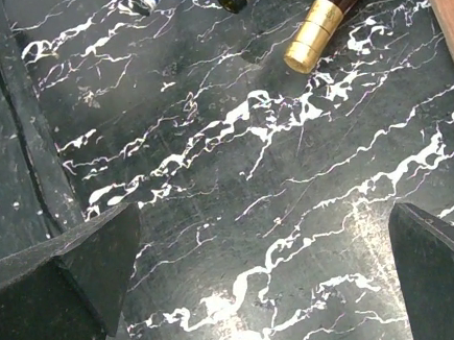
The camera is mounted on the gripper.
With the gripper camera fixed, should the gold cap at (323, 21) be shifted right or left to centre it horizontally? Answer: Left
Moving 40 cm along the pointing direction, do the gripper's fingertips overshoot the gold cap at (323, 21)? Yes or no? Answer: Yes
